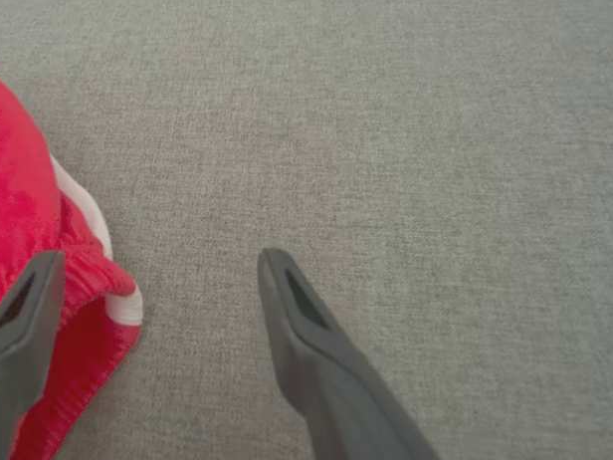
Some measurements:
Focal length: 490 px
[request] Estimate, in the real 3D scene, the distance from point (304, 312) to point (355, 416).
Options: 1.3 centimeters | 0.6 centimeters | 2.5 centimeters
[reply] 2.5 centimeters
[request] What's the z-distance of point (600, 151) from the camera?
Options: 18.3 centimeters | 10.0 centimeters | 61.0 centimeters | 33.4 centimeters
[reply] 18.3 centimeters
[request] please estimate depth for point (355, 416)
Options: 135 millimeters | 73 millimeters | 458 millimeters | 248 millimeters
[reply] 73 millimeters
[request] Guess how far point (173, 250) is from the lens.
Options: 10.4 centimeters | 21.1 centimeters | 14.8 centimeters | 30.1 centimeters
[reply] 14.8 centimeters
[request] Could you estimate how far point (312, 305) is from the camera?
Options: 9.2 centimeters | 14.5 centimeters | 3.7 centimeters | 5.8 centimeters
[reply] 9.2 centimeters
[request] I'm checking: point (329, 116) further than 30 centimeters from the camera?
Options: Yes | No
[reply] No
